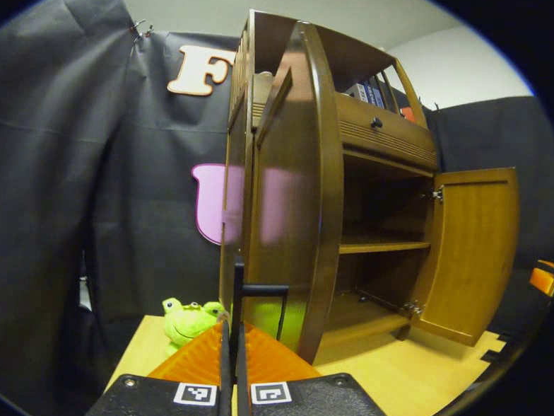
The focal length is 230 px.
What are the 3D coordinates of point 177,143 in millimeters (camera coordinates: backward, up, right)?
(-624, 233, -296)

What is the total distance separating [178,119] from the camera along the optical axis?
2.069ft

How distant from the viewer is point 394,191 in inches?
27.47

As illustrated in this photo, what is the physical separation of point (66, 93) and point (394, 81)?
1.482m

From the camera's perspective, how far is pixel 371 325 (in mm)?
561

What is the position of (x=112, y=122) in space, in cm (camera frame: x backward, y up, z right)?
(-44.5, 27.3, -41.9)

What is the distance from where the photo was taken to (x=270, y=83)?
0.380 meters

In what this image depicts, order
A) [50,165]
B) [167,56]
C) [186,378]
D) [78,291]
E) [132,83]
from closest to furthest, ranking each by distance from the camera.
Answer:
[186,378]
[50,165]
[78,291]
[132,83]
[167,56]

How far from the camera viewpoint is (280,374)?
0.069m

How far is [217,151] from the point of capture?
664 millimetres

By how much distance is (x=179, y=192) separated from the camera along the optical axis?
61.9 centimetres

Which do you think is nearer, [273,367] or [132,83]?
[273,367]

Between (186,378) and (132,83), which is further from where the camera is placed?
(132,83)

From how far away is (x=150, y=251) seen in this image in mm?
588

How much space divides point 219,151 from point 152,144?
0.700 feet

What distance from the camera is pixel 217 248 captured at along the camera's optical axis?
2.142ft

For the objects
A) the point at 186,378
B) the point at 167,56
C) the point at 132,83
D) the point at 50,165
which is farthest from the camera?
the point at 167,56

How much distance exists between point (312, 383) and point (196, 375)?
0.046 m

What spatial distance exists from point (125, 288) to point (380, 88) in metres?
1.234

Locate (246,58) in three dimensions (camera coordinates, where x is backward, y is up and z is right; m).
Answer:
(-0.406, 0.386, -0.045)

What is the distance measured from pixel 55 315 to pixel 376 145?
2.596ft

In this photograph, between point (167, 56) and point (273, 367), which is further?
point (167, 56)

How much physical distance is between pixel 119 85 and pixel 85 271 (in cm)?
65.2
